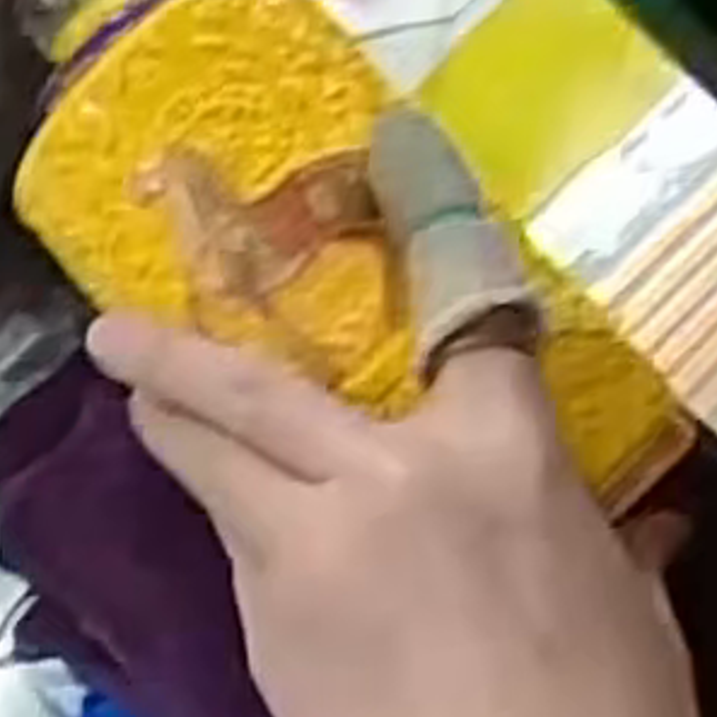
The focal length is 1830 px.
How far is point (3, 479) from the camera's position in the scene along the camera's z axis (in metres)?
0.491

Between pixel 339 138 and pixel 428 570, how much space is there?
11.6cm

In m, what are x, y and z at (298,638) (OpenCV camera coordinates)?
(-0.012, 0.054, 0.350)

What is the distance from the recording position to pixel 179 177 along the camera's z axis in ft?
1.343

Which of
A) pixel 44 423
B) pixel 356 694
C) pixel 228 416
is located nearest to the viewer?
pixel 356 694

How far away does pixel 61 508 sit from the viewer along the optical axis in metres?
0.480

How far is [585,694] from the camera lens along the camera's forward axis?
341 mm

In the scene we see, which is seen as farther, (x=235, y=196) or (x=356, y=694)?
(x=235, y=196)

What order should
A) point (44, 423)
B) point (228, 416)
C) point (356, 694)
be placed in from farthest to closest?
point (44, 423) > point (228, 416) > point (356, 694)

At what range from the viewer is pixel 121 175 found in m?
0.414

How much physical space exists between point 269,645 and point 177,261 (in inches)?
3.85

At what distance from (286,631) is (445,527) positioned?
0.125ft

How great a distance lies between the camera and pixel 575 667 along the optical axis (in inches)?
13.47

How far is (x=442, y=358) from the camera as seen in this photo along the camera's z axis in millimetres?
377

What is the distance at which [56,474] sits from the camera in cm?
48.9

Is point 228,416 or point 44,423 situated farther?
point 44,423

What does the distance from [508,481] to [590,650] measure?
0.035 m

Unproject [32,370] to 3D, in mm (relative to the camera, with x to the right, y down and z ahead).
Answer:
(-92, 3, 514)

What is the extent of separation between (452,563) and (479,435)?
0.031 metres

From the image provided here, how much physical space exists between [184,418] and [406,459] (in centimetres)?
6.8

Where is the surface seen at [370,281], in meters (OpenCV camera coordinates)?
(0.002, -0.017, 0.400)

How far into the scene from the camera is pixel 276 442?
0.379 metres
